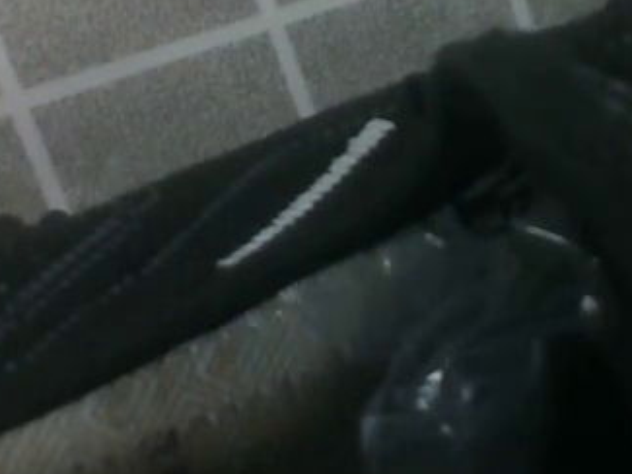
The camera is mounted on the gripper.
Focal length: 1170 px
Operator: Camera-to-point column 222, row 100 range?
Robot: Roughly 0.175 meters.
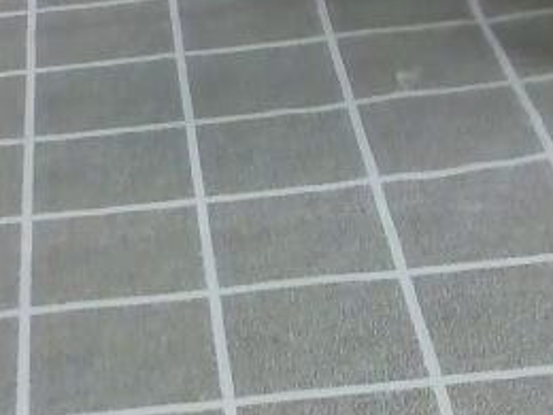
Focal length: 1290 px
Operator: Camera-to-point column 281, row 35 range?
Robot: Roughly 0.428 meters.
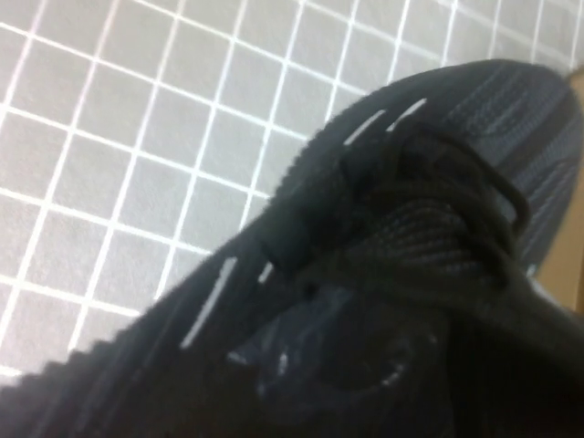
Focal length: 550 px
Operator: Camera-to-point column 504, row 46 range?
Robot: Roughly 0.460 meters.
